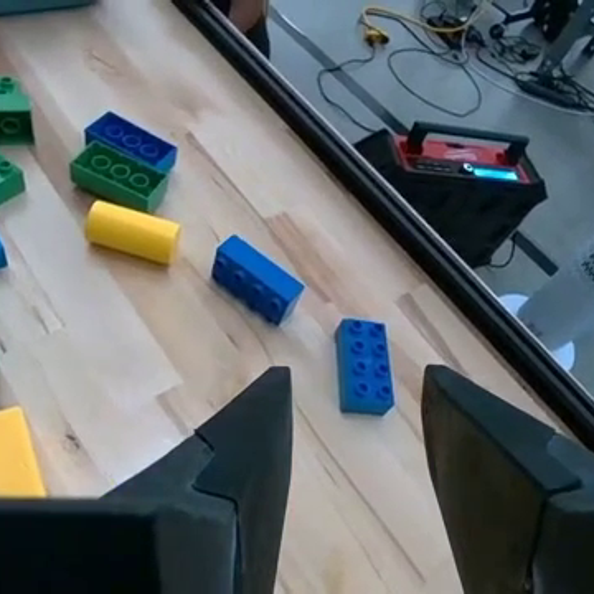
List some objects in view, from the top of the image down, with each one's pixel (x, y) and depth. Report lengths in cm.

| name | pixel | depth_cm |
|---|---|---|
| blue toy brick | [111, 129] | 42.2 |
| green toy brick | [101, 170] | 39.7 |
| yellow cylinder block | [136, 233] | 36.9 |
| blue toy brick | [238, 266] | 37.0 |
| blue toy brick | [365, 381] | 36.1 |

